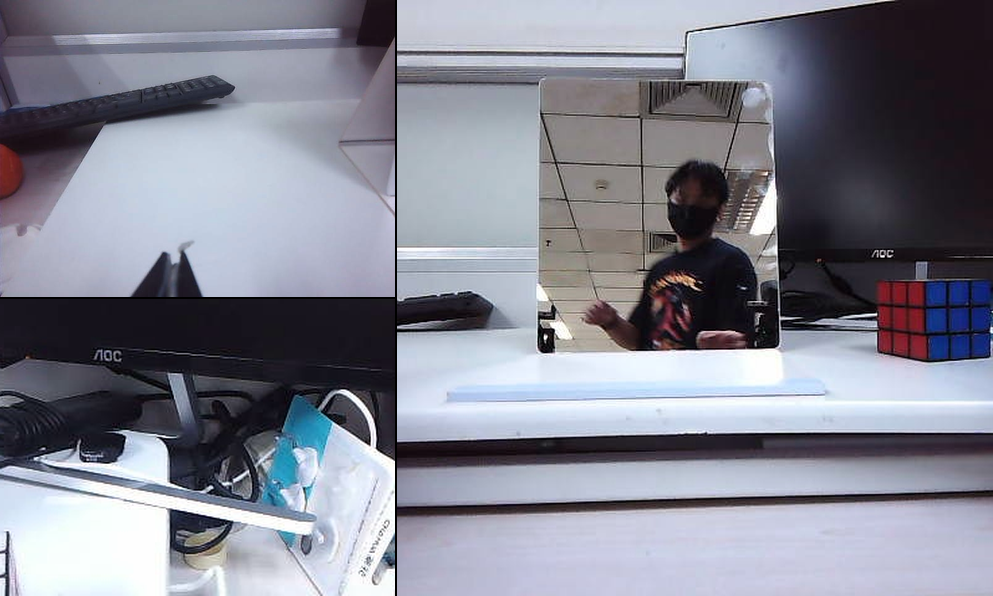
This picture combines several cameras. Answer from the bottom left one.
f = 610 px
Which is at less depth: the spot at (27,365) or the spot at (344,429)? the spot at (344,429)
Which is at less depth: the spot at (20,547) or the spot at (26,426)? the spot at (20,547)
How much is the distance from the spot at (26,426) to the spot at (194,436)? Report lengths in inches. 5.6 in
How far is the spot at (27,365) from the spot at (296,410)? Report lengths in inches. 11.1 in
